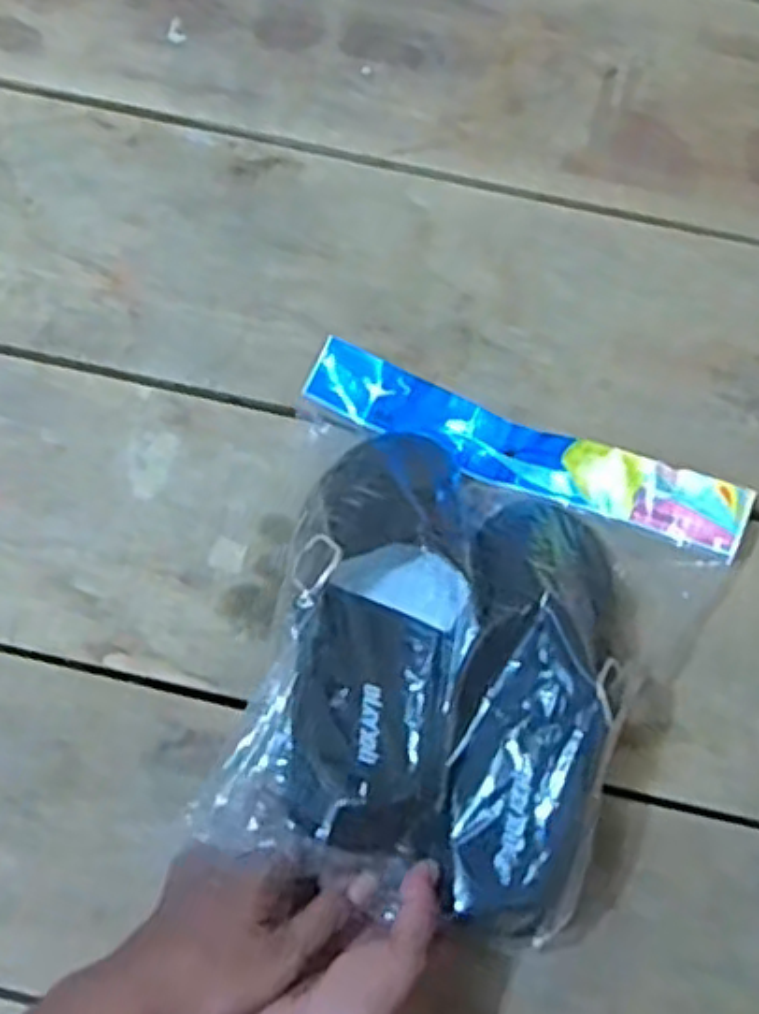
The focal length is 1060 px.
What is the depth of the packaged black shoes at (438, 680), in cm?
58.9
